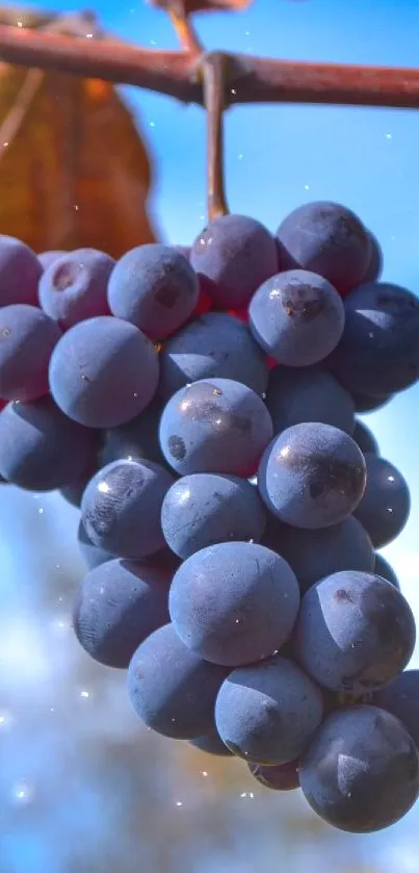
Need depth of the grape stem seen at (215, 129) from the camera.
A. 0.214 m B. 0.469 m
A
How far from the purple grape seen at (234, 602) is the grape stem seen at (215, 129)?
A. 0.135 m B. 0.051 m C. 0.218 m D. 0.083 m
D
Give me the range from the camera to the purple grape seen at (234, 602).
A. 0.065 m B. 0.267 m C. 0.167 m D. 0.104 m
C
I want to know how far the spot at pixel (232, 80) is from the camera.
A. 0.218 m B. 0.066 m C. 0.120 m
A
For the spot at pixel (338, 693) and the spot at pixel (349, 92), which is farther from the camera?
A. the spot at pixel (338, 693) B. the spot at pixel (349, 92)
B
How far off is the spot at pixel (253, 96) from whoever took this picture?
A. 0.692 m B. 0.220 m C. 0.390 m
B
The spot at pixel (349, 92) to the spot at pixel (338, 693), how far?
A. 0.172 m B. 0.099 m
B
